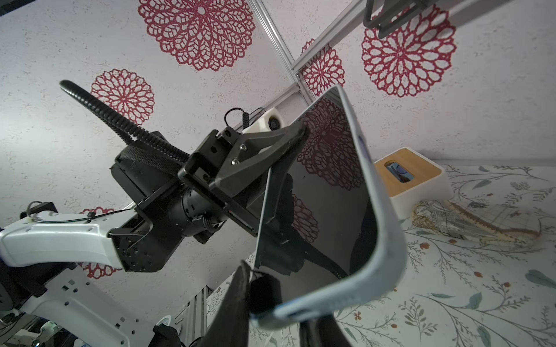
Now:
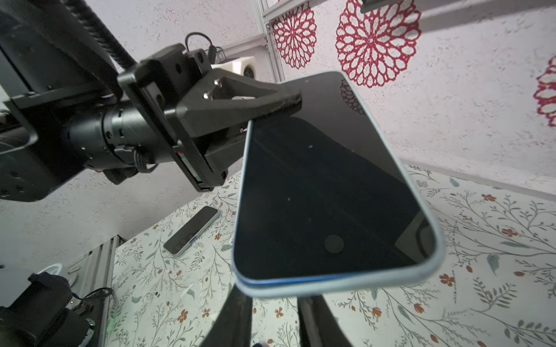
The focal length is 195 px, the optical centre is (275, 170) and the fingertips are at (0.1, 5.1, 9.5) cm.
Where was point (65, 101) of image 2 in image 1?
[163, 195]
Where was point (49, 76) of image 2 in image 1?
[152, 183]
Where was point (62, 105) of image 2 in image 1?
[162, 198]
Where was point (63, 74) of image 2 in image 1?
[158, 179]
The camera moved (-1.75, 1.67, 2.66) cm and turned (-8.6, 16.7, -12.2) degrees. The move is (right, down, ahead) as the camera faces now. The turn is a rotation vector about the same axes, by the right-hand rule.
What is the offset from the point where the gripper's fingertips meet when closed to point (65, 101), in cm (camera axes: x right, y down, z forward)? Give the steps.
Same point in image 1: (163, 195)
Lens distortion: small, but non-square pixels can throw off triangulation
Estimated depth ~ 14.9 cm
Right of the camera ~ -16.2 cm
Down from the camera ~ -4.9 cm
Offset = (right, down, depth) - fingertips = (-16.2, -4.9, 14.9) - (0.1, 5.1, 9.5) = (-16.3, -10.0, 5.4) cm
Between the fingers? no
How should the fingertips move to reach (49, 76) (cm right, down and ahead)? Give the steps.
Same point in image 1: (152, 183)
Lens distortion: small, but non-square pixels can throw off triangulation
Estimated depth ~ 13.6 cm
Right of the camera ~ -15.9 cm
Down from the camera ~ -6.1 cm
Offset = (right, down, depth) - fingertips = (-15.9, -6.1, 13.6) - (0.1, 5.1, 9.5) = (-16.0, -11.2, 4.1) cm
Between the fingers? no
